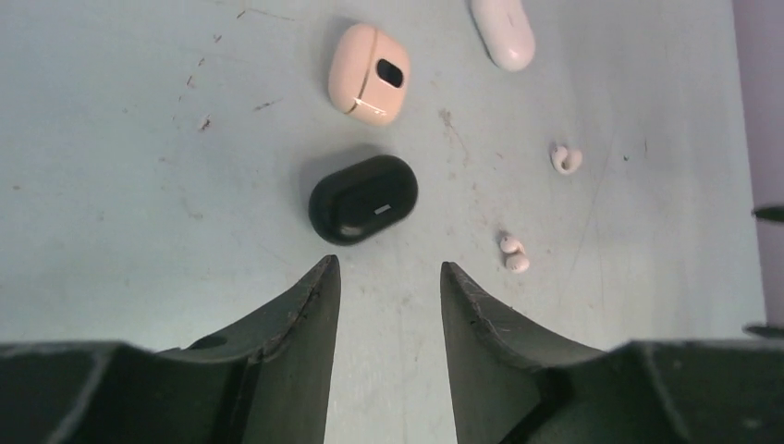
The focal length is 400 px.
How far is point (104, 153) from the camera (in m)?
0.166
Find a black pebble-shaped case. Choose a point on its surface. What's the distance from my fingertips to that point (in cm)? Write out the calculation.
Where the fingertips would meet: pixel (388, 270), depth ≈ 14.9 cm
Black pebble-shaped case: pixel (363, 200), depth ≈ 20.6 cm
Forward = object depth - fingertip depth = 20.6 - 14.9 = 5.7 cm
Right of the fingertips ≈ -1.4 cm
Down from the fingertips ≈ -2.9 cm
Total distance = √(forward² + right² + down²) = √(5.7² + (-1.4)² + (-2.9)²) = 6.5 cm
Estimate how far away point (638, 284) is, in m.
0.396
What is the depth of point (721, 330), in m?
0.502
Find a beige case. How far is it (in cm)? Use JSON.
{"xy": [369, 74], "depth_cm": 21.3}
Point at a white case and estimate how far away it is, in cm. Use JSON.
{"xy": [503, 32], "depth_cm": 28.1}
